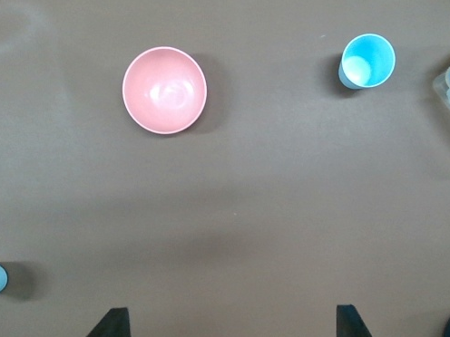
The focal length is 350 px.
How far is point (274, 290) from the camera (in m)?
0.63
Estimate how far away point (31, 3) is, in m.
0.59
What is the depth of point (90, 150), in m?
0.62
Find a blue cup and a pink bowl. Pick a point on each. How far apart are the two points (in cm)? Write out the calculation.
Blue cup: at (367, 61), depth ≈ 57.1 cm
Pink bowl: at (163, 81), depth ≈ 58.6 cm
Difference in the image plane ≈ 33.8 cm
Depth difference = 58.6 - 57.1 = 1.5 cm
Total distance = √(difference in the image plane² + depth difference²) = √(33.8² + 1.5²) = 33.8 cm
